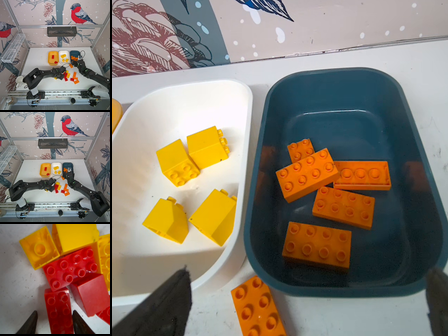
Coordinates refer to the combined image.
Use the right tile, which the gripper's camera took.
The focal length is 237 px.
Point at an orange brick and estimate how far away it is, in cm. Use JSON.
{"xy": [261, 317], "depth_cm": 19.8}
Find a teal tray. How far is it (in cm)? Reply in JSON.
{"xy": [352, 90], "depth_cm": 32.7}
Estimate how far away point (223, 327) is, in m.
0.213
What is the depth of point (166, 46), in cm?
47.3
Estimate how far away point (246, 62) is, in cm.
45.8
